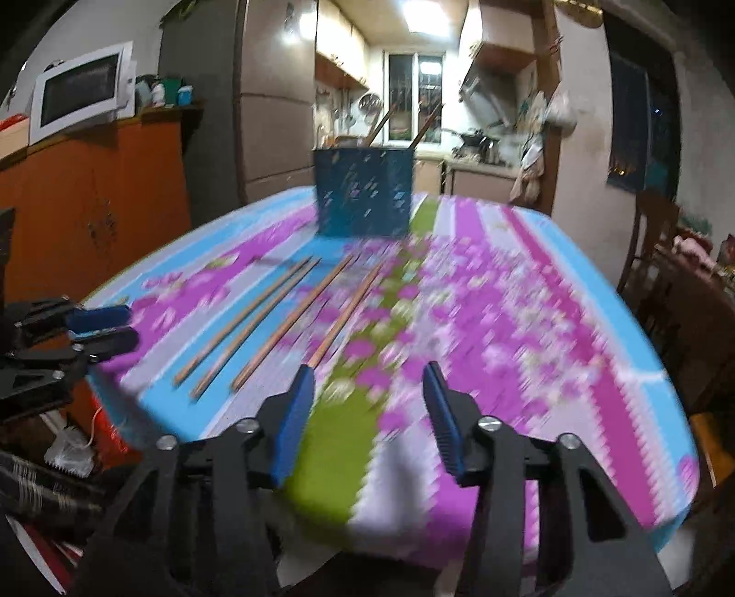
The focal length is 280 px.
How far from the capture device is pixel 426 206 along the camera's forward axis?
2.015ft

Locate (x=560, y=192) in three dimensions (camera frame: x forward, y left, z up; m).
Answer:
(1.199, -1.049, 0.612)

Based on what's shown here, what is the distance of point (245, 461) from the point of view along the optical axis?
2.41 inches

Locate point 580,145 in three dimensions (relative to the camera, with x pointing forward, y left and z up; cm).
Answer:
(102.8, -115.5, 86.6)

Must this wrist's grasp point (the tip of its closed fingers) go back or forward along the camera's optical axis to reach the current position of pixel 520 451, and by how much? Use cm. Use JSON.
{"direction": "back", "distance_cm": 6.7}

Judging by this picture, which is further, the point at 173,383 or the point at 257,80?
the point at 257,80

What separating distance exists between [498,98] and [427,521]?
2.577 meters

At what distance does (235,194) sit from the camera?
3.106 ft

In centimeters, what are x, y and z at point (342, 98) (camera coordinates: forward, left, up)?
(285.7, 33.5, 260.3)

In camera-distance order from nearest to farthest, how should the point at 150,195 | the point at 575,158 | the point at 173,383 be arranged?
the point at 173,383 < the point at 150,195 < the point at 575,158

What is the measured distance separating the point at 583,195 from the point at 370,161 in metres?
1.521

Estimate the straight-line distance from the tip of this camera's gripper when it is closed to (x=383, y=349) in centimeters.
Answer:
8.9

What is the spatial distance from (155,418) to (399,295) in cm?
24.9

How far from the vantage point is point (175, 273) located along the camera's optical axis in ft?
1.108

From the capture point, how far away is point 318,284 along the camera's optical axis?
303 mm

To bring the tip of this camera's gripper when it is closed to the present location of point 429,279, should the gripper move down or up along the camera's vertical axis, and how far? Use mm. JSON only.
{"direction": "up", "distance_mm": 64}

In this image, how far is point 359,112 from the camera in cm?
299.3

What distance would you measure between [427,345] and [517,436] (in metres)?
0.153

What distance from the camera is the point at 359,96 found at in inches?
113.00

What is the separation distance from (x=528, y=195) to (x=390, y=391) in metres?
1.604

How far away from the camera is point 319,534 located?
0.331ft

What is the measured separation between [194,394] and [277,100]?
121.3 centimetres

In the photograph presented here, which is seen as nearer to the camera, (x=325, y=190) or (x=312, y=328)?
(x=312, y=328)

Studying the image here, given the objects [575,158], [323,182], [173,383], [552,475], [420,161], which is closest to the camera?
[552,475]

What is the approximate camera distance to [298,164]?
1.208m

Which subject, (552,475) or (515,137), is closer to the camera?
(552,475)

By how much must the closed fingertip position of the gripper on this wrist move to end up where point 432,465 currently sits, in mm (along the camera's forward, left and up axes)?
(5, -34, -53)
